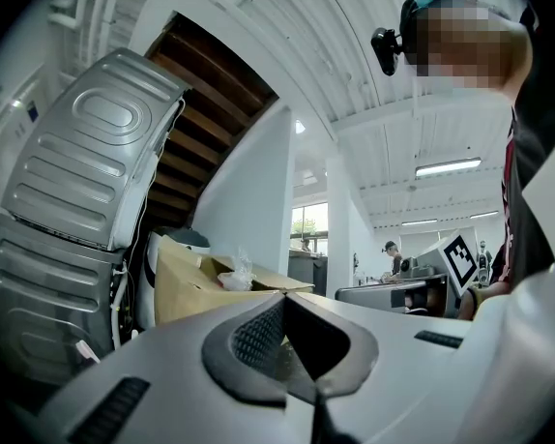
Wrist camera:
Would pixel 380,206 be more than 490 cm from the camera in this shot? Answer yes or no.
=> no
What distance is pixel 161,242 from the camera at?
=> about 60.0 cm
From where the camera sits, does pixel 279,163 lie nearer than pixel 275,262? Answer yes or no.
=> no
